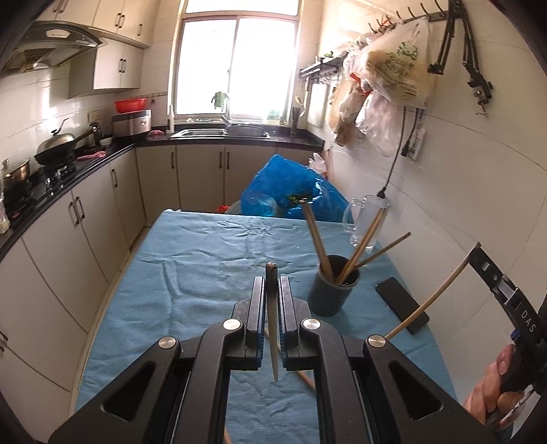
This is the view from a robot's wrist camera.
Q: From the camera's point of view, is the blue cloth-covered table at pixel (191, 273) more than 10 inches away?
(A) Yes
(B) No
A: A
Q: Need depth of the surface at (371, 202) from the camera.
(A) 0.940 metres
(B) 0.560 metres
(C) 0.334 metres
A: B
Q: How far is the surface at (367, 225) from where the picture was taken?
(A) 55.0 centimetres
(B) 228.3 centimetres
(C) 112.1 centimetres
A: A
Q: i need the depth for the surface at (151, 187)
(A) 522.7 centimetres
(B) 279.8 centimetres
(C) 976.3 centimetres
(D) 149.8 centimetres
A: D
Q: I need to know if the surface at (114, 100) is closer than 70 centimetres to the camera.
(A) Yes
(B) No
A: B
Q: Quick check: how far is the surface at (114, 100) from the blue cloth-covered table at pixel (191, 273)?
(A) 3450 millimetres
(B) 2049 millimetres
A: B
